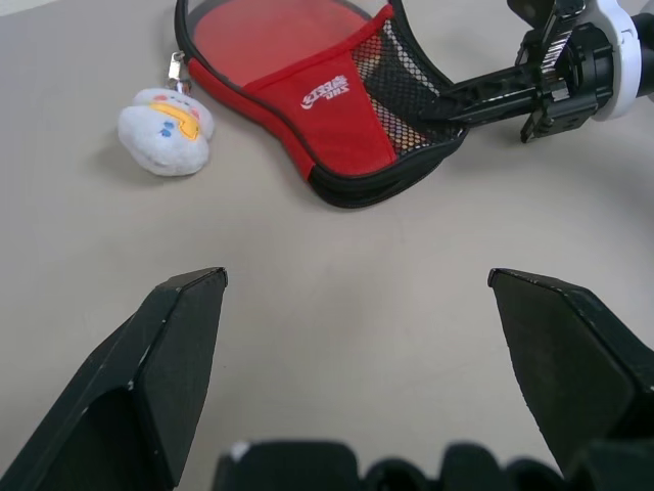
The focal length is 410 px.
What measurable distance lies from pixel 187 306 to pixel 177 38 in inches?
12.15

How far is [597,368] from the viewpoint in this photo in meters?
0.065

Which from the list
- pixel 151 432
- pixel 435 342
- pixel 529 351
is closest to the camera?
pixel 151 432

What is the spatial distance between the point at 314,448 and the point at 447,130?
0.240m

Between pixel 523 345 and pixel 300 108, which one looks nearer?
pixel 523 345

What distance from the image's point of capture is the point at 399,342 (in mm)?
210

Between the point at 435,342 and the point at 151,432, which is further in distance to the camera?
the point at 435,342

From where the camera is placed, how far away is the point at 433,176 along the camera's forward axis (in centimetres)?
27.3

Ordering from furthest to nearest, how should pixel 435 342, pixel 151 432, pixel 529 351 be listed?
1. pixel 435 342
2. pixel 529 351
3. pixel 151 432

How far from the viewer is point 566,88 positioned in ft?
0.778

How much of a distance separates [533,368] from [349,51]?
0.905ft

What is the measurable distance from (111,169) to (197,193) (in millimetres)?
62

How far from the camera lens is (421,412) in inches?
7.54

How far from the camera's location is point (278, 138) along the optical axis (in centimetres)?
28.4

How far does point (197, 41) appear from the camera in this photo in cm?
31.7

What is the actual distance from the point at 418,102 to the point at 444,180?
0.055 m

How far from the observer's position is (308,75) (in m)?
0.287

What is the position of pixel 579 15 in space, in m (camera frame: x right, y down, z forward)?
(0.137, -0.126, 0.217)

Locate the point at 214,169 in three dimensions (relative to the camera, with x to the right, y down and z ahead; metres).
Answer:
(-0.075, -0.051, 0.265)

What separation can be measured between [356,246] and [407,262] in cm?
3.1

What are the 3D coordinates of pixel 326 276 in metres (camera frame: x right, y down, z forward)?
(-0.001, 0.017, 0.228)

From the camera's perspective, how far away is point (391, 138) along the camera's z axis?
0.254m

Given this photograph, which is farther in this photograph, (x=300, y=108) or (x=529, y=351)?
(x=300, y=108)
